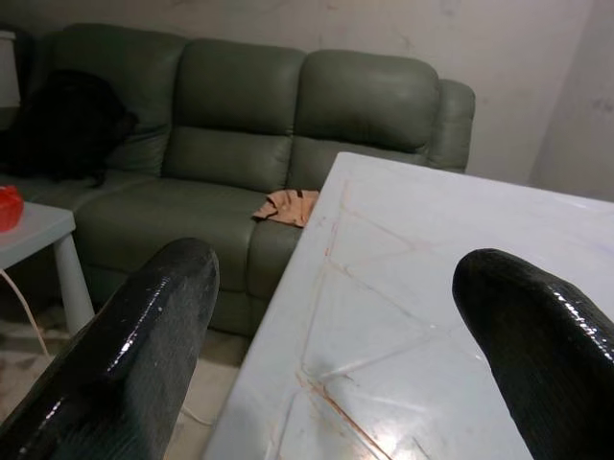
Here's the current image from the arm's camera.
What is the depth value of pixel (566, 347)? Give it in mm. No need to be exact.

65 millimeters

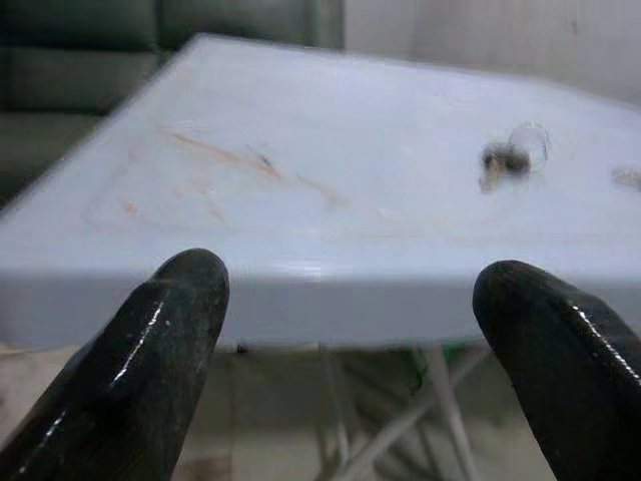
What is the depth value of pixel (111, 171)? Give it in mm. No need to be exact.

246 millimeters

